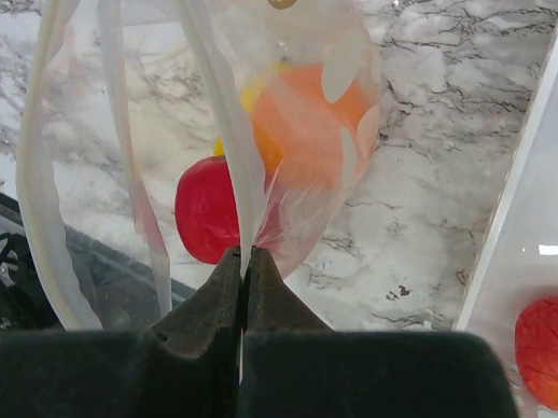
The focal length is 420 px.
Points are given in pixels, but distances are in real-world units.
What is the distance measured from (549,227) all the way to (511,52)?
0.393 ft

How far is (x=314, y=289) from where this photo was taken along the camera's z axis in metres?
0.379

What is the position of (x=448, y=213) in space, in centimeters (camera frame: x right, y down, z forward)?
(12.5, 0.4, 31.4)

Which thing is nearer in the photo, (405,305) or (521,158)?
(521,158)

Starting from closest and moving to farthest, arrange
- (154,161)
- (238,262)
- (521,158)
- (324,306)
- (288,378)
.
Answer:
(288,378) → (238,262) → (521,158) → (324,306) → (154,161)

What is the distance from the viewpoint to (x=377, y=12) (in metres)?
0.291

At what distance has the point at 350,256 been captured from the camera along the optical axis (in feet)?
1.167

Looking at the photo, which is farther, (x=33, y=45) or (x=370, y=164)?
(x=33, y=45)

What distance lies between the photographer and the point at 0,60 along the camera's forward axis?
1.467 feet

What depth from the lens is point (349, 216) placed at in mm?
344

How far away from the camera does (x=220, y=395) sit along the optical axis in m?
0.061

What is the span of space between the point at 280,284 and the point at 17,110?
1.566 ft

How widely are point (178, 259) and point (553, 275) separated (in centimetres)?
32.3

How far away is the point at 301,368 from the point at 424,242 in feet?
1.038

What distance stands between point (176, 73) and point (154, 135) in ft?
0.207

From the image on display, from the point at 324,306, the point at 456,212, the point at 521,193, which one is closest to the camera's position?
the point at 521,193

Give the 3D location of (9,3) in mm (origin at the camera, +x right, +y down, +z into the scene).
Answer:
(-277, -210, 418)

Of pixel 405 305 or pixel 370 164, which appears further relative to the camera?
pixel 405 305

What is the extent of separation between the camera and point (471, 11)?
0.885 feet

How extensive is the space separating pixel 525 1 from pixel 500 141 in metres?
0.087

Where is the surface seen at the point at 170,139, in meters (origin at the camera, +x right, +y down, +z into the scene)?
(-0.101, -0.065, 0.390)

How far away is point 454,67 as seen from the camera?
0.930ft

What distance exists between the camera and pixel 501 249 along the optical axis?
0.303m
